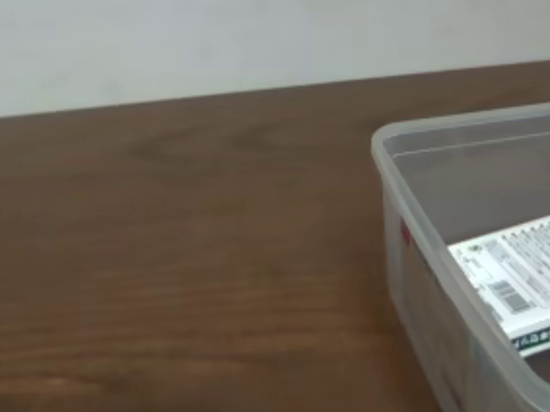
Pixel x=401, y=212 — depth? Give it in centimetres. 26.8
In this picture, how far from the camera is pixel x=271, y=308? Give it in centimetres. 36.4
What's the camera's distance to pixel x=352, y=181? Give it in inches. 18.5
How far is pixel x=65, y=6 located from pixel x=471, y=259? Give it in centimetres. 39.7
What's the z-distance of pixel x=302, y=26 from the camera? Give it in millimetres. 563
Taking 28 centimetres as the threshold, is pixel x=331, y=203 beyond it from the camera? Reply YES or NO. YES.
